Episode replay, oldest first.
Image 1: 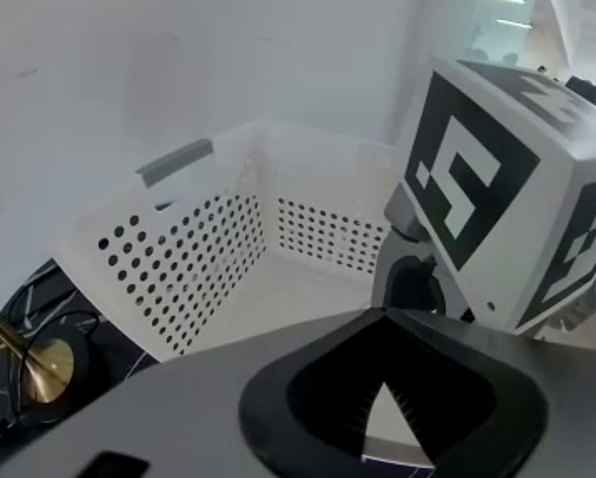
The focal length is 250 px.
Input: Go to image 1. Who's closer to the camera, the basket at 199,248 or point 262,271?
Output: basket at 199,248
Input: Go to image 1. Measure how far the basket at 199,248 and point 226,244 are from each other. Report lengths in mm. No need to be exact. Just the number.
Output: 43
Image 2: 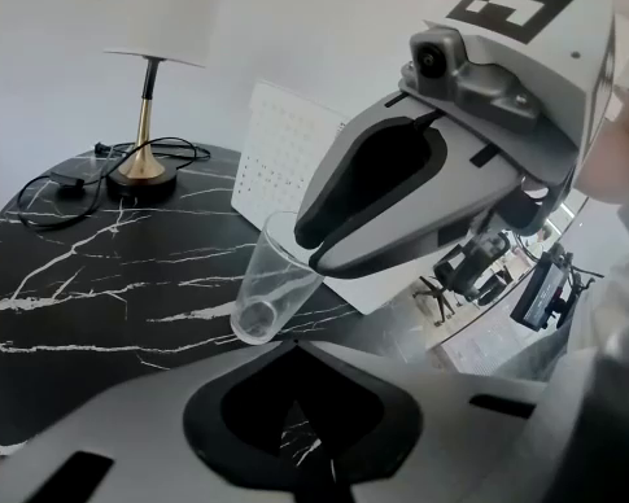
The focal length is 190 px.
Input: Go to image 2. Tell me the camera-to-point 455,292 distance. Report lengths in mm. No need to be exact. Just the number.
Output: 1552
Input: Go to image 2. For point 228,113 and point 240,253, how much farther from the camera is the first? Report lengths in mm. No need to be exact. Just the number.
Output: 206
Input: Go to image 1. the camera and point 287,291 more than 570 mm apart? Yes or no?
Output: No
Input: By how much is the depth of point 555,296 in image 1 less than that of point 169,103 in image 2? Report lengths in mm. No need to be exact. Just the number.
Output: 312
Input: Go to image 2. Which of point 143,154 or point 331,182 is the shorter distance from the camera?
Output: point 331,182
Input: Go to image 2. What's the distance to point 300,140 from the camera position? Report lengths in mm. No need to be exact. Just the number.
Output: 226
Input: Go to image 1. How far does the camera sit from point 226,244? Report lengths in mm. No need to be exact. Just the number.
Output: 319
